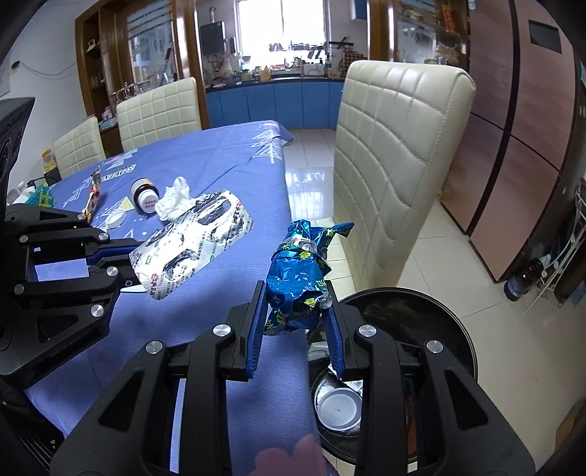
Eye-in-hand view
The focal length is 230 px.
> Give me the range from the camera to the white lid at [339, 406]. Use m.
0.333 metres.
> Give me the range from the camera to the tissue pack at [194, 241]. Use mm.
114 millimetres.
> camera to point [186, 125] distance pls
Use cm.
74.5 centimetres.
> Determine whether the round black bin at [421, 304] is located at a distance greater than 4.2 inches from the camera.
Yes.
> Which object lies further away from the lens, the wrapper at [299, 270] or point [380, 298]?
Point [380, 298].
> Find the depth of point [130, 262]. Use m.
0.108 metres.
